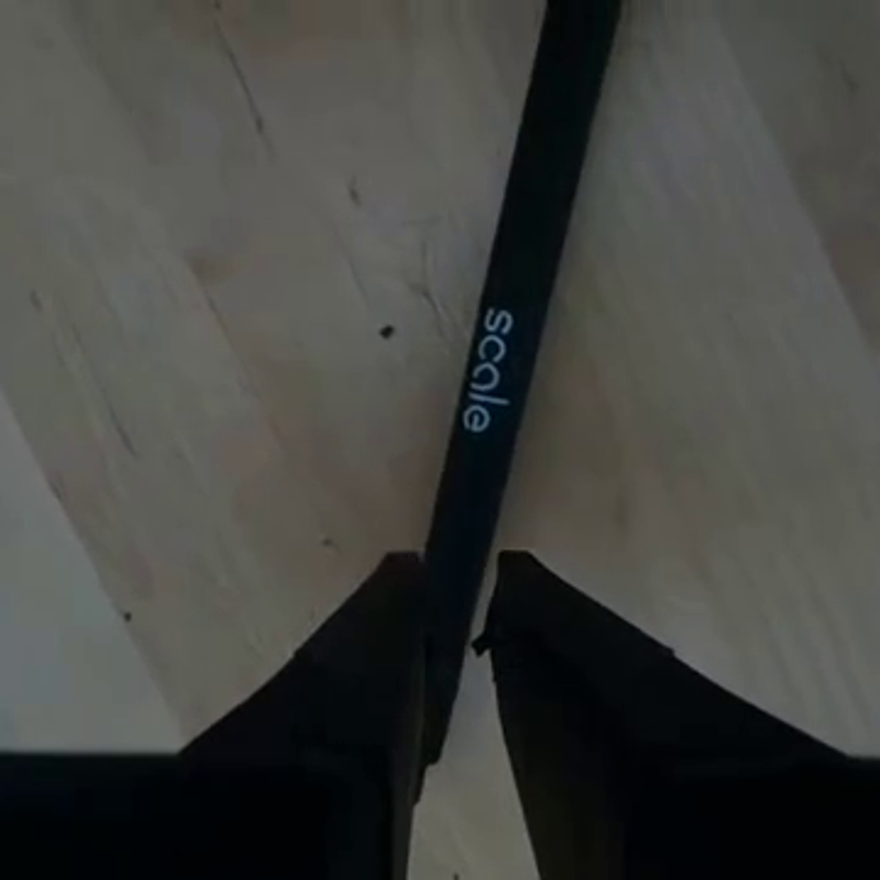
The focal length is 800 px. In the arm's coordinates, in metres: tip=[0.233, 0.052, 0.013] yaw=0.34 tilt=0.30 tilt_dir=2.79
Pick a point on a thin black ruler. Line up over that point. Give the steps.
Thin black ruler: pixel (495, 367)
Spot straight below the gripper: (450, 572)
Error right in the picture: about 0.005 m
Error up in the picture: about 0.029 m
Picture right, in the arm's axes = (cos(yaw), sin(yaw)) = (cos(0.34), sin(0.34)) = (0.943, 0.333)
Picture up, in the arm's axes = (-sin(yaw), cos(yaw)) = (-0.333, 0.943)
Move = error right * picture right + error up * picture up = 0.005 * (0.943, 0.333) + 0.029 * (-0.333, 0.943) = (-0.005, 0.029) m
Goal = tip + move = (0.233, 0.052) + (-0.005, 0.029) = (0.228, 0.081) m
Length of the move = sqrt((-0.005)^2 + 0.029^2) = 0.029 m
Lined up before the move (within 0.02 m)? 0.029 >= 0.02, so no
